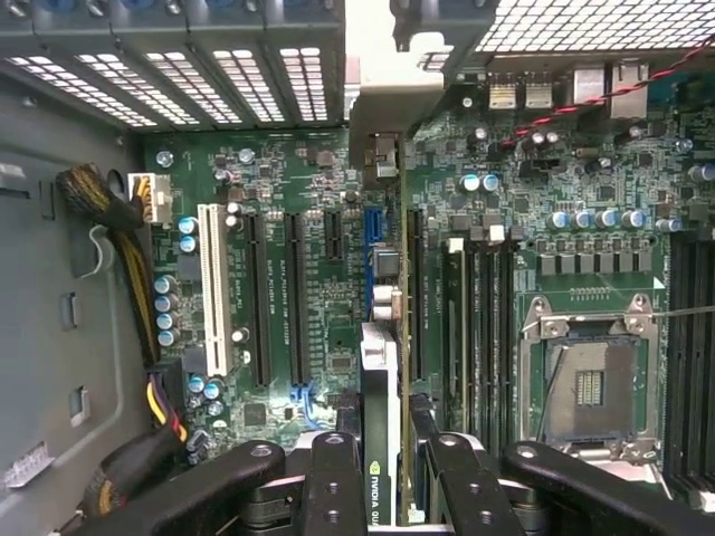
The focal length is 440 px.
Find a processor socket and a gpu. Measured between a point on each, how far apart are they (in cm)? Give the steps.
Processor socket: at (587, 385), depth ≈ 24.0 cm
Gpu: at (380, 429), depth ≈ 13.3 cm
Gap in the image plane ≈ 12.0 cm
Depth gap = 24.0 - 13.3 = 10.7 cm
Distance = √(gap in the image plane² + depth gap²) = √(12.0² + 10.7²) = 16.1 cm
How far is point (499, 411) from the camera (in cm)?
24.0
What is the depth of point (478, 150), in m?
0.23
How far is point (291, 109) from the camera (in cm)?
19.4
